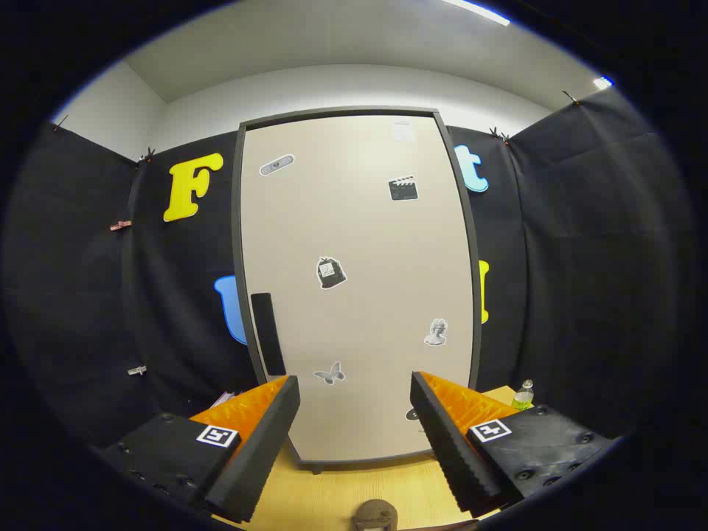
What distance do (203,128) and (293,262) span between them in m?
1.131

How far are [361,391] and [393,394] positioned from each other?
5.9 cm

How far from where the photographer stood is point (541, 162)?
0.730 m

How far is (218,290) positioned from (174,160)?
750 mm

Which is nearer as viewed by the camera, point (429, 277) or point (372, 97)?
point (429, 277)

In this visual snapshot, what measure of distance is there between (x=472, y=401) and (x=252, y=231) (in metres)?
0.387

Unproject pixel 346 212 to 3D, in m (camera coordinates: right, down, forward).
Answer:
(-0.011, -0.097, 0.378)

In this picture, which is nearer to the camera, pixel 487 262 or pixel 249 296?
pixel 249 296

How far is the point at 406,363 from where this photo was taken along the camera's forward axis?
0.377 meters

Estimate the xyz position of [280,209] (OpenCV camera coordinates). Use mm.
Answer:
(-119, -105, 374)

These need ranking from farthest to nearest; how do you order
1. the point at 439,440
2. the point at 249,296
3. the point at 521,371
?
the point at 521,371, the point at 249,296, the point at 439,440

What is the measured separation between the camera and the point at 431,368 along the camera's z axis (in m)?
0.378

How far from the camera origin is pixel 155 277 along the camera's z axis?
2.427 feet

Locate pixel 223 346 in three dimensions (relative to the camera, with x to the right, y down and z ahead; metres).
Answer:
(-0.501, 0.352, 0.778)

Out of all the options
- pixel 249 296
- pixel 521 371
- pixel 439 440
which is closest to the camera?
pixel 439 440

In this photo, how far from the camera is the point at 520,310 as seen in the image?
857mm

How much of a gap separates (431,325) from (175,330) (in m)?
0.947

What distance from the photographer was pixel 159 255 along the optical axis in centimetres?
75.8

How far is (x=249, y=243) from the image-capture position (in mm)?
370

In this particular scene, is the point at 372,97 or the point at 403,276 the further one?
the point at 372,97

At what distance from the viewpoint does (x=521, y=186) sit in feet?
2.812

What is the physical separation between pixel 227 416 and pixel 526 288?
1132 mm

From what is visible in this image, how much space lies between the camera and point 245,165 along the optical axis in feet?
1.224
